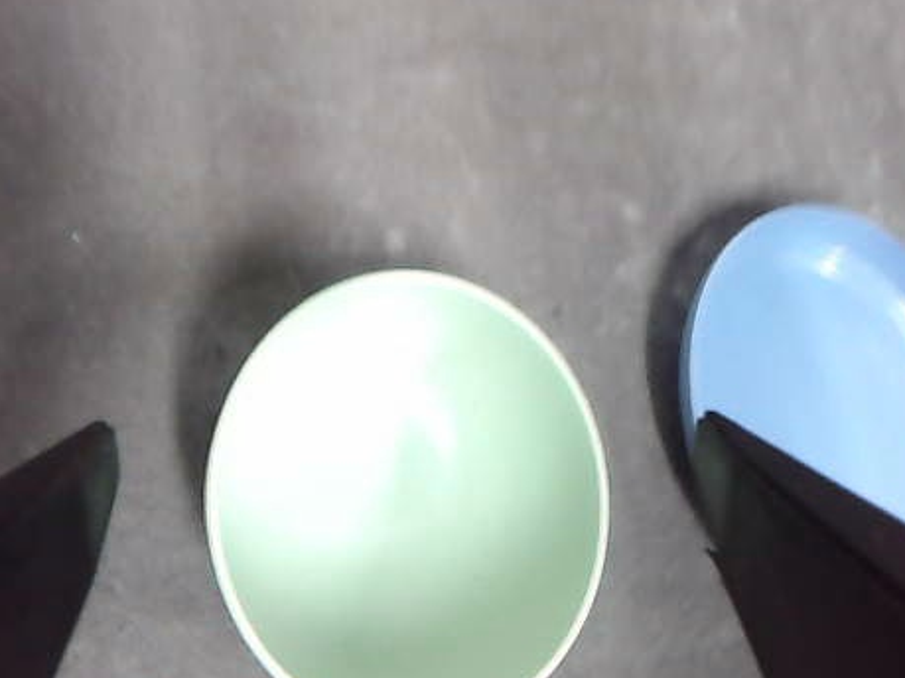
Can you tell me the distance from the gripper's fingers to the green bowl @ (407, 485) (inches)?
Answer: 8.7
